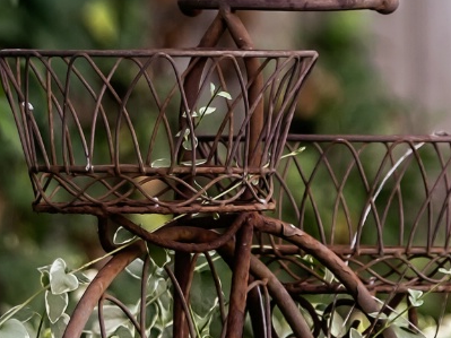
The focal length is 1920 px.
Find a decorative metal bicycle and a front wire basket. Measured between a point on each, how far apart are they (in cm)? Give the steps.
Decorative metal bicycle: at (248, 282), depth ~ 146.1 cm
Front wire basket: at (153, 127), depth ~ 147.5 cm
Gap in the image plane ~ 13.8 cm
Depth gap = 147.5 - 146.1 = 1.4 cm
Total distance = sqrt(gap in the image plane**2 + depth gap**2) = sqrt(13.8**2 + 1.4**2) = 13.9 cm
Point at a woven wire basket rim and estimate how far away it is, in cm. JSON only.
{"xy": [161, 53], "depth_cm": 131.2}
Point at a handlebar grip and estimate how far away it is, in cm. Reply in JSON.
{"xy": [293, 5], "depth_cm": 140.2}
